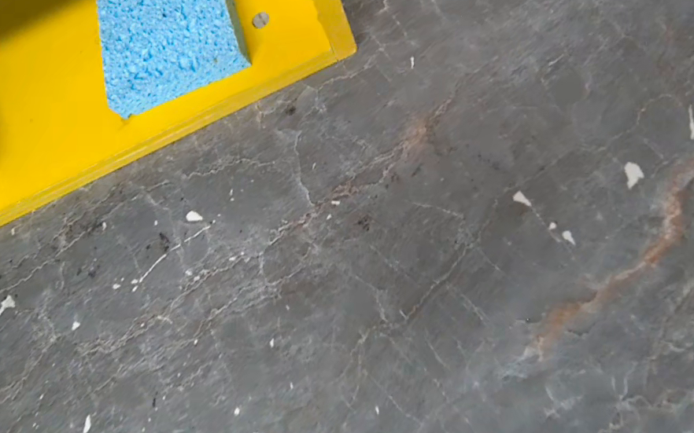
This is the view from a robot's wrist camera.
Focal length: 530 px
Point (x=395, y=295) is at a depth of 9.4 inches.
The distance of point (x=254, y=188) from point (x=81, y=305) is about 4.1 inches.
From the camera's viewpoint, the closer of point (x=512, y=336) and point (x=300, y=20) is point (x=512, y=336).
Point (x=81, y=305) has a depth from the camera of 10.8 inches.
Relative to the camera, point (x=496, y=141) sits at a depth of 9.7 inches.
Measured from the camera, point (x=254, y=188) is 10.6 inches away.
